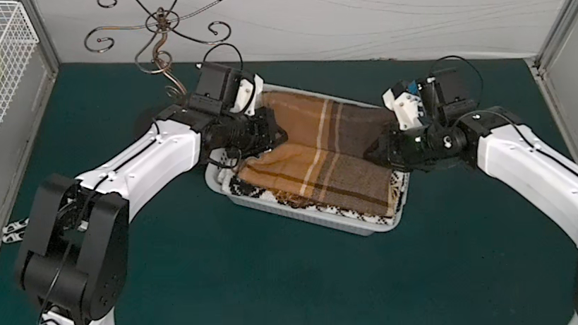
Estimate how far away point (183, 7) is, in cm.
87.7
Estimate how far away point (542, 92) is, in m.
1.200
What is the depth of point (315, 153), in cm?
87.6
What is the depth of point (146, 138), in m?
0.627
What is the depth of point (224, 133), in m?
0.726
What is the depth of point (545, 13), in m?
1.170
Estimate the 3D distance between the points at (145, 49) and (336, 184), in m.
0.370
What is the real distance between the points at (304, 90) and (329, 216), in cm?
28.6
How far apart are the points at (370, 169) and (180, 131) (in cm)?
34.7
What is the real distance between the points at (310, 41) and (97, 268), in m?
0.806
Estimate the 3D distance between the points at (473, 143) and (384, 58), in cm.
64.6
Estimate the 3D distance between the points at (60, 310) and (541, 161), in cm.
53.1
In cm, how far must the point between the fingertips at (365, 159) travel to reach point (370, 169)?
4.6
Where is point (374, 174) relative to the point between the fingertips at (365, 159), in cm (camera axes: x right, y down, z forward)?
0.4, 2.0, -5.7
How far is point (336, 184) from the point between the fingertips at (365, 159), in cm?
9.8
